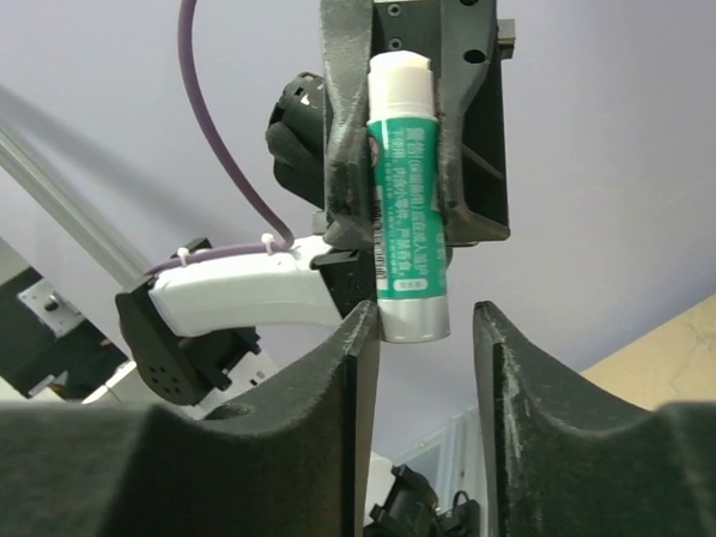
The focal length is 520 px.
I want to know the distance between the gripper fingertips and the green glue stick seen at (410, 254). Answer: 2.9 centimeters
